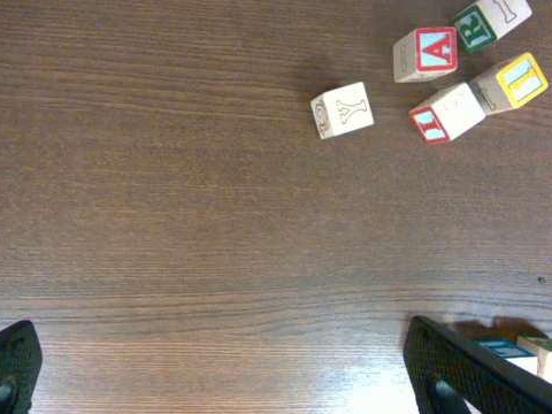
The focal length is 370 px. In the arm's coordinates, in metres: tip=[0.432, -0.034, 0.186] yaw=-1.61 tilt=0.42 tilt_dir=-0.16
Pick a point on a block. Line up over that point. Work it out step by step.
Block: at (340, 107)
Where the gripper would land: (209, 241)
Gap right in the image ~ 0.088 m
Gap up in the image ~ 0.097 m
Image right, in the arm's axes = (cos(yaw), sin(yaw)) = (cos(-1.61), sin(-1.61)) = (-0.039, -0.999)
Image up, in the arm's axes = (-sin(yaw), cos(yaw)) = (0.999, -0.039)
Move = gap right * image right + gap up * image up = 0.088 * (-0.039, -0.999) + 0.097 * (0.999, -0.039) = (0.093, -0.092) m
Target = tip + move = (0.432, -0.034) + (0.093, -0.092) = (0.525, -0.126) m
Length of the move = sqrt(0.093**2 + (-0.092)**2) = 0.131 m
Already lined up (within 0.02 m)? 0.131 >= 0.02, so no
